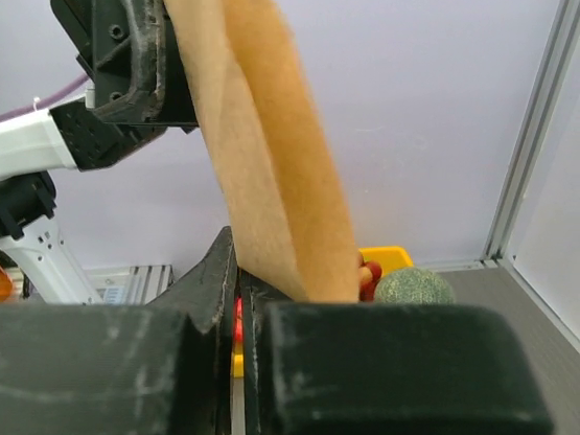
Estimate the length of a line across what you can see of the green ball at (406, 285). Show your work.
Real size ≈ 10.4 cm
Endpoints: (377, 285), (449, 285)
Size in pixels = 449 − 377 = 72 px
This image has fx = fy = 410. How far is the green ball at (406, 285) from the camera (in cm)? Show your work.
Depth = focal length × real size ÷ size in pixels = 410 × 10.4 ÷ 72 = 59.2 cm
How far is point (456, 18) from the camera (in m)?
0.67
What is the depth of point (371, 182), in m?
0.82
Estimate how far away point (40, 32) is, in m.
0.66
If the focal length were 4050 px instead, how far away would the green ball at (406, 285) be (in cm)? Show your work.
Depth = focal length × real size ÷ size in pixels = 4050 × 10.4 ÷ 72 = 585.0 cm
